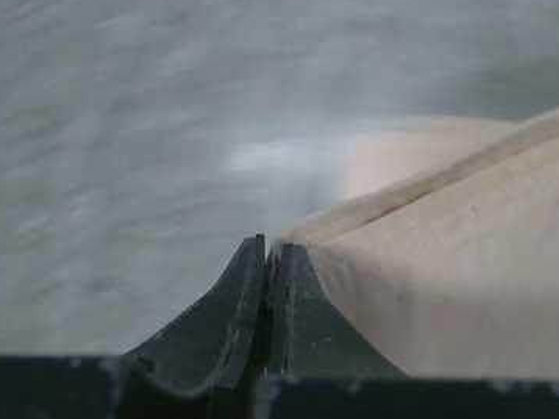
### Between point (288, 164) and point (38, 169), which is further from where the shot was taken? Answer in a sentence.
Comparing point (288, 164) and point (38, 169), the more distant object is point (38, 169).

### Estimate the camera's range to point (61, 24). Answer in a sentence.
From where the picture was taken, point (61, 24) is about 38.0 centimeters away.

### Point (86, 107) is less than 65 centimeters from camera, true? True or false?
true

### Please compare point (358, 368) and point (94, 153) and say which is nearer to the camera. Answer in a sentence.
Looking at point (358, 368) and point (94, 153), what sits nearer the lens is point (358, 368).

